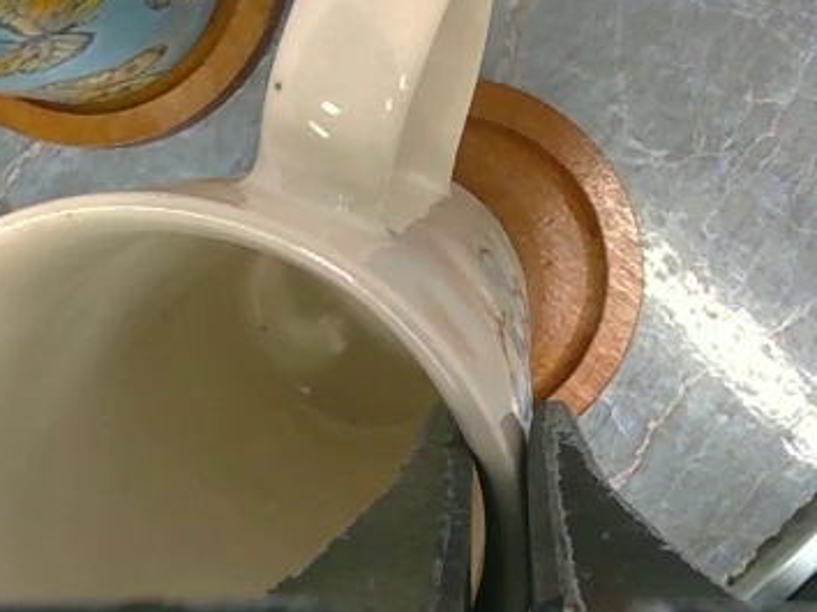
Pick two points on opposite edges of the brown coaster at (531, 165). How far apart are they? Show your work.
Real size ≈ 8.7 cm
Edge pixels: (503, 85), (611, 375)
Apparent size = √((611 − 503)² + (375 − 85)²) = 309 px
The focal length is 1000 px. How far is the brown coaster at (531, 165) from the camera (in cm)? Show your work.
Distance from the camera = focal length × real size / apparent size = 1000 × 8.7 / 309 = 28.2 cm
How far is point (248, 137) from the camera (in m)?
0.28
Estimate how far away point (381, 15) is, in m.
0.12
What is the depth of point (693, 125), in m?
0.28
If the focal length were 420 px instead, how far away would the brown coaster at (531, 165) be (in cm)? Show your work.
Distance from the camera = focal length × real size / apparent size = 420 × 8.7 / 309 = 11.8 cm
